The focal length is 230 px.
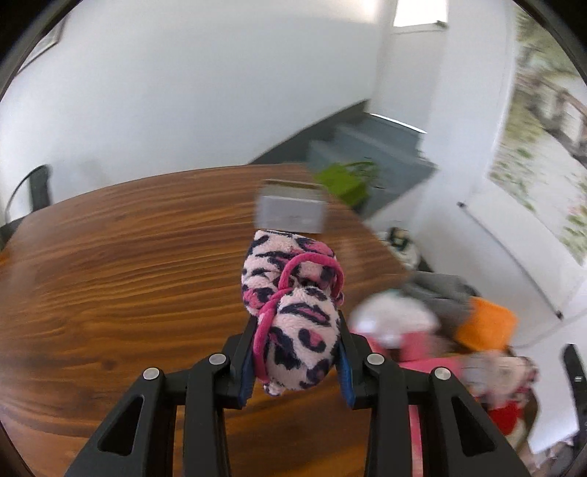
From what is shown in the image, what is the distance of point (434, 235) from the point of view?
1154 mm

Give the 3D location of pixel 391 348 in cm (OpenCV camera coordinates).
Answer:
(7.1, 6.7, 14.8)

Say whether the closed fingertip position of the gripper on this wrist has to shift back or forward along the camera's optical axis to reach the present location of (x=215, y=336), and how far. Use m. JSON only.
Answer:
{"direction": "forward", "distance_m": 0.086}

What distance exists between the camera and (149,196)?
0.41 meters

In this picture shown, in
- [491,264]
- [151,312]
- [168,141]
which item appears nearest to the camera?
[151,312]

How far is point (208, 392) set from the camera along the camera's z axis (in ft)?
0.19

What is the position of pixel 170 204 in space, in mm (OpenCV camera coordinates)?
(-252, -106, 392)

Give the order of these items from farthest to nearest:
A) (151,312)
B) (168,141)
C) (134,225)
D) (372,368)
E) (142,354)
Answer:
(168,141), (134,225), (151,312), (142,354), (372,368)

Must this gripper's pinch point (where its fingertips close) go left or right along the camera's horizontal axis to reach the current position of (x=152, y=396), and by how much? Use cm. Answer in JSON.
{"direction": "left", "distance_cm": 4.5}

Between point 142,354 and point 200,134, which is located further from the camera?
point 200,134

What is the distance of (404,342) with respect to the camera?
146mm

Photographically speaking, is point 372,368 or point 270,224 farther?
point 270,224

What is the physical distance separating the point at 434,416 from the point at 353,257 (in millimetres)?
311

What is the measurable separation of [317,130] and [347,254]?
1.67 meters

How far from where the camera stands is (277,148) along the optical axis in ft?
5.46

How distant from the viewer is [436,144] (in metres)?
1.02

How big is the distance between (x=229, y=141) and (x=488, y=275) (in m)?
1.88

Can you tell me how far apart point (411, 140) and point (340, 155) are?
20.62 inches

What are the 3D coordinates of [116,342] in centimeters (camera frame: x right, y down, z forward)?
(-20.0, 9.4, 17.7)

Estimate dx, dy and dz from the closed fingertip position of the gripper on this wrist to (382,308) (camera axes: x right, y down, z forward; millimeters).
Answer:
(64, 3, 26)

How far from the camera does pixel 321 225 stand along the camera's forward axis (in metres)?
0.37

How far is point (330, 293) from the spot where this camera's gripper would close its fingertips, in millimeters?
32

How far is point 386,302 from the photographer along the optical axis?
161mm

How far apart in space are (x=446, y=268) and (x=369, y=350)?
1.29m

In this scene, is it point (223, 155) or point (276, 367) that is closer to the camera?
point (276, 367)

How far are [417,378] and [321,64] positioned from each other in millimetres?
1923

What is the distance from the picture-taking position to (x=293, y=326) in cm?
8.3
